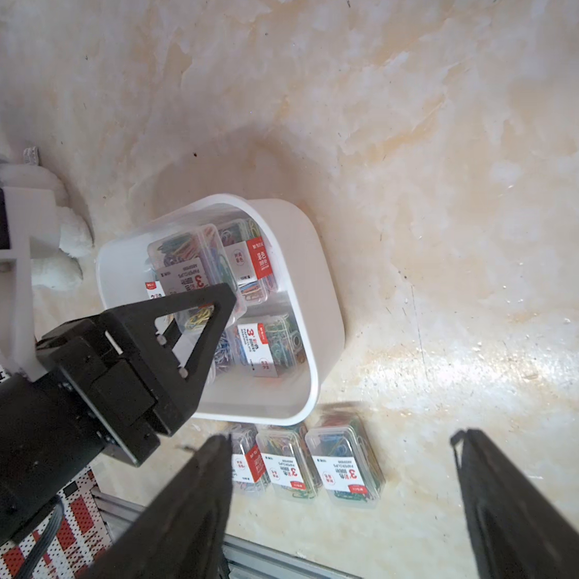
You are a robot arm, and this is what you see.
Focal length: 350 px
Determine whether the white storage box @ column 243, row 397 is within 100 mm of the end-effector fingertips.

no

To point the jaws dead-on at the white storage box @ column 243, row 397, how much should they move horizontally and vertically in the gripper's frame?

left 88 mm, down 147 mm

